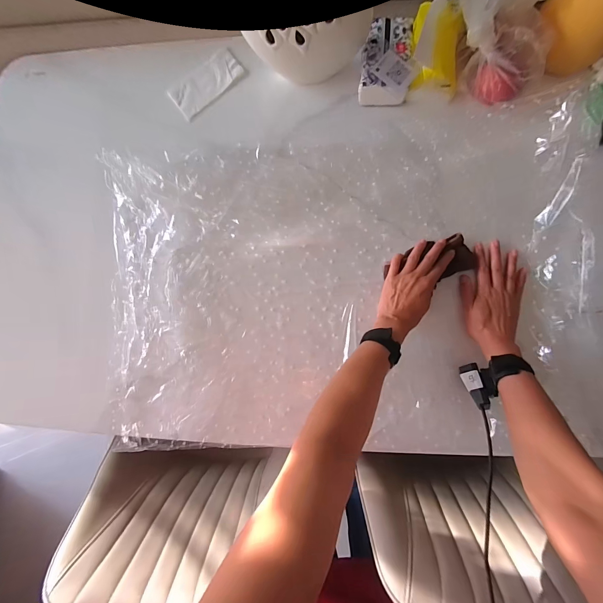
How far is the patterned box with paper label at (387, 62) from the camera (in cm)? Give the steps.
Endpoints: (386, 17), (386, 106)
Physical size ≈ 16.8 cm
Apparent size = 106 − 17 = 89 px
Focal length ≈ 290 px
Depth = focal length × physical size / apparent size = 290 × 16.8 / 89 = 54.7 cm
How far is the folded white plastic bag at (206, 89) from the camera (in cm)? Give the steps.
Endpoints: (176, 106), (236, 58)
Physical size ≈ 16.5 cm
Apparent size = √((236 − 176)² + (106 − 58)²) = 77 px
Depth = focal length × physical size / apparent size = 290 × 16.5 / 77 = 62.1 cm
